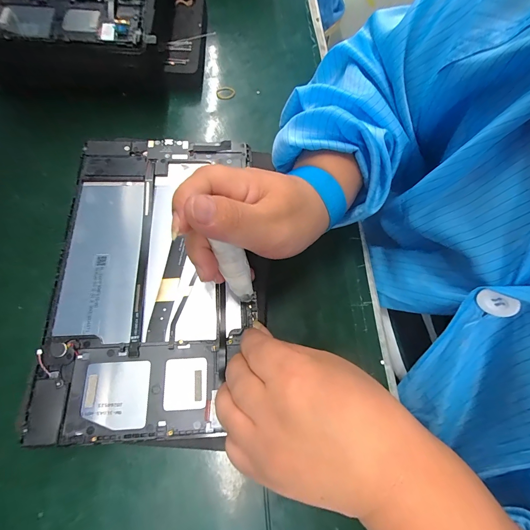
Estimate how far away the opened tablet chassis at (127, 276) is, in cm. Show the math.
Endpoints: (181, 140), (107, 444)
True size: about 24.3 cm
Size in pixels = sqrt((181 - 107)^2 + (444 - 140)^2) = 313 px
Focal length: about 290 px
Depth = focal length * true size / size in pixels = 290 * 24.3 / 313 = 22.5 cm
